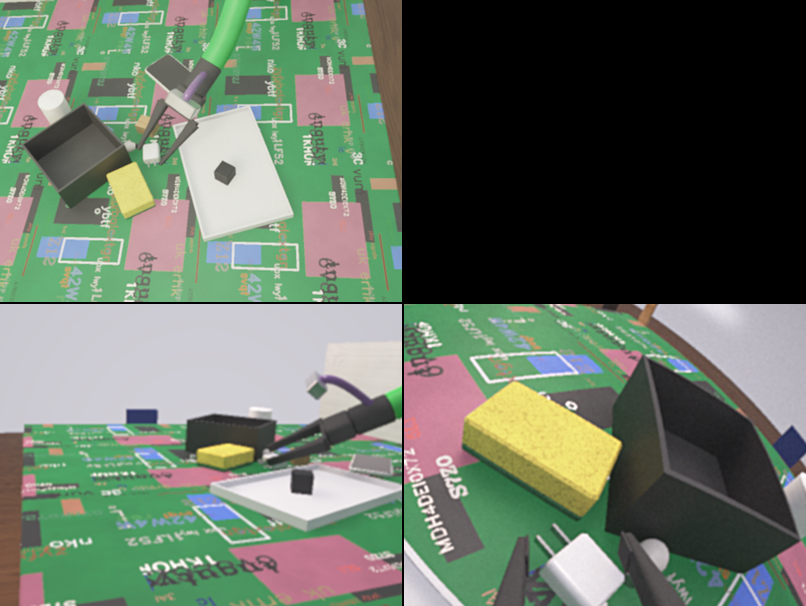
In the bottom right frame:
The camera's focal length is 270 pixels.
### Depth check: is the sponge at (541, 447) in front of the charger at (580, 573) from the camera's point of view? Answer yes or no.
no

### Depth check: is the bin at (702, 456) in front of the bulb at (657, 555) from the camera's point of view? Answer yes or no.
no

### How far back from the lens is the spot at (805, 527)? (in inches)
I'd say 8.0 in.

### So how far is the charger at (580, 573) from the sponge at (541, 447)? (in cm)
That's roughly 7.5 cm.

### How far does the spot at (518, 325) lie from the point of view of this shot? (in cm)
33.2 cm.

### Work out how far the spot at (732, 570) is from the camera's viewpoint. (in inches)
I'd say 8.3 in.

